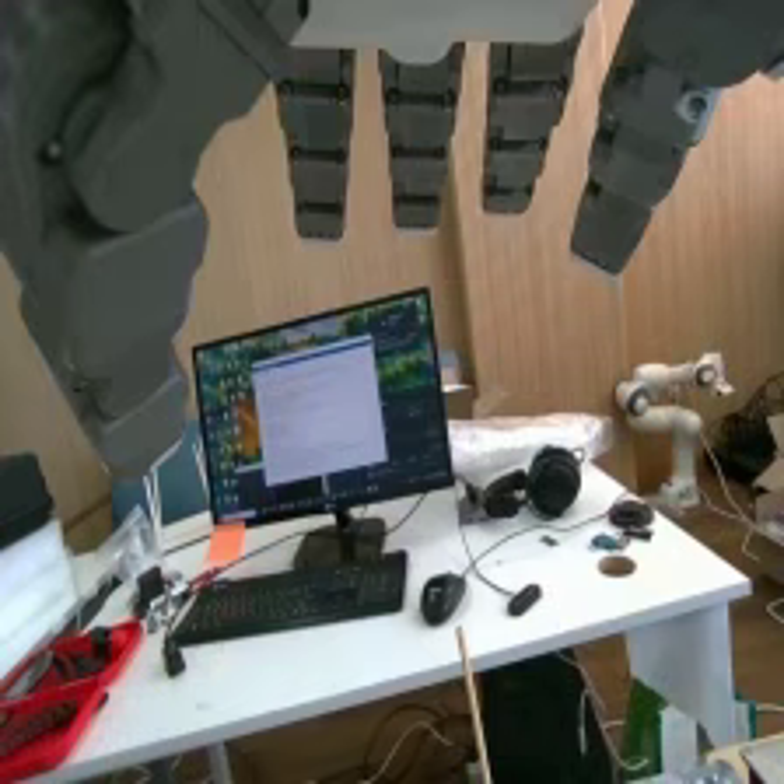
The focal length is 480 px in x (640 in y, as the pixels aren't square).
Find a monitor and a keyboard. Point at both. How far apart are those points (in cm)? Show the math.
Monitor: pixel (337, 411), depth ~ 104.2 cm
Keyboard: pixel (362, 589), depth ~ 88.5 cm
Offset across the image ~ 25.2 cm
Depth offset = 104.2 - 88.5 = 15.7 cm
Total distance = sqrt(offset across the image**2 + depth offset**2) = sqrt(25.2**2 + 15.7**2) = 29.7 cm
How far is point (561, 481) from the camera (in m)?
0.982
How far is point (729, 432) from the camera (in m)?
2.775
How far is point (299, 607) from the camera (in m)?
0.881
